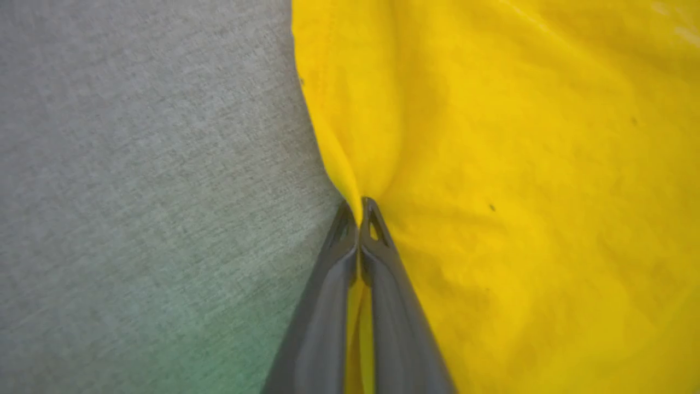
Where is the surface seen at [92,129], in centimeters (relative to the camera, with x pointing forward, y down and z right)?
(8.2, -1.8, -8.2)

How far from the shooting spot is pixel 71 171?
0.258 feet

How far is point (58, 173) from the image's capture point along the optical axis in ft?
0.254

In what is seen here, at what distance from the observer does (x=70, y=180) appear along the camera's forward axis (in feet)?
0.256

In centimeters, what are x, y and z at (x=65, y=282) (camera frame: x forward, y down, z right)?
(7.4, 2.9, -8.4)

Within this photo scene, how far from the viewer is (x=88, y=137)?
8.1 centimetres

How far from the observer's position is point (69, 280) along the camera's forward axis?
7.4 cm

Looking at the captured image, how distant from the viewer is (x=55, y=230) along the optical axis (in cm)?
7.5

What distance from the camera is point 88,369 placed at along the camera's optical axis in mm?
72

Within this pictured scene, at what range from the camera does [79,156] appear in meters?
0.080

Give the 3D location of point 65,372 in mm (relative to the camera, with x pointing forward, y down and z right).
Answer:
(71, 55, -82)

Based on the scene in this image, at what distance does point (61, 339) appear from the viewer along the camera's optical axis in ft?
0.234
